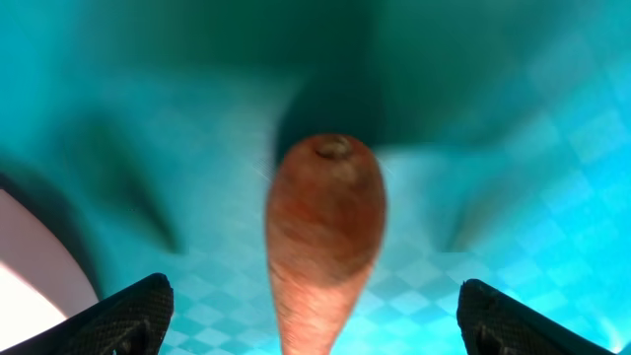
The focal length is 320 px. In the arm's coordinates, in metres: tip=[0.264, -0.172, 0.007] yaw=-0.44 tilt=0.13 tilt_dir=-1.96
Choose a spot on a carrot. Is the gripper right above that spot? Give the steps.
Carrot: pixel (325, 215)
Where the gripper would land: (314, 292)
Gap right in the picture ≈ 0.002 m
Gap up in the picture ≈ 0.040 m
Picture right, in the arm's axes = (cos(yaw), sin(yaw)) = (cos(-0.44), sin(-0.44)) = (0.905, -0.426)
Picture up, in the arm's axes = (-sin(yaw), cos(yaw)) = (0.426, 0.905)
Move = gap right × picture right + gap up × picture up = 0.002 × (0.905, -0.426) + 0.040 × (0.426, 0.905) = (0.019, 0.035) m
New position = tip + move = (0.264, -0.172) + (0.019, 0.035) = (0.283, -0.137) m
Distance to move = √(0.019² + 0.035²) = 0.040 m
Lined up (within 0.02 m)? 0.040 ≥ 0.02, so no
